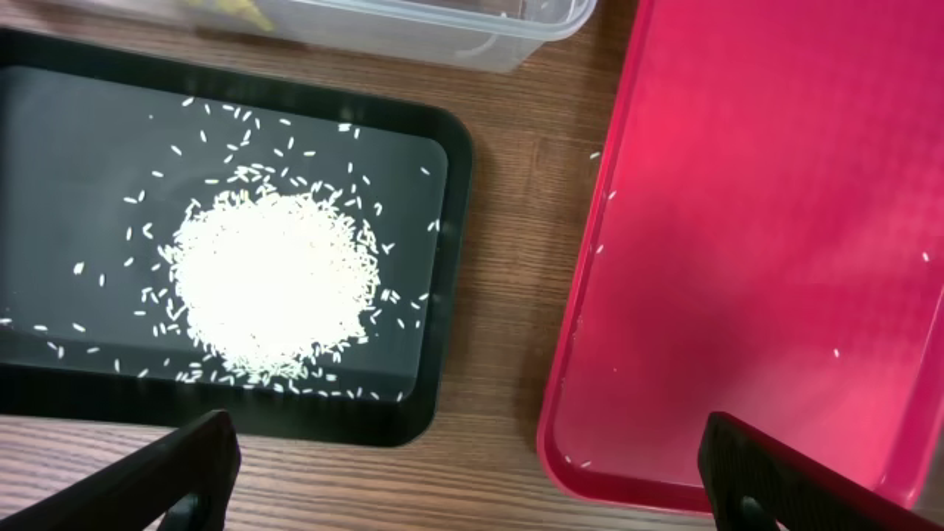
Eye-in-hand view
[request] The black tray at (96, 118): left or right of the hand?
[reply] Left, I think.
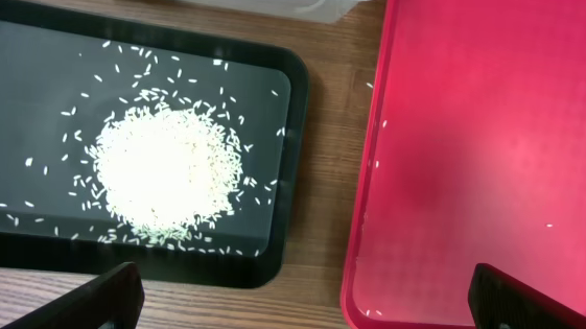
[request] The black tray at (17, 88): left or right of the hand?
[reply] Left, I think.
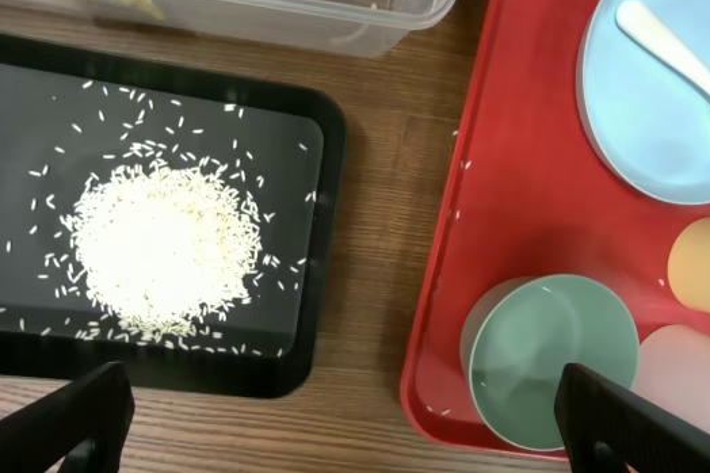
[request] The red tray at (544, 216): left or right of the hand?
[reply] Right, I think.
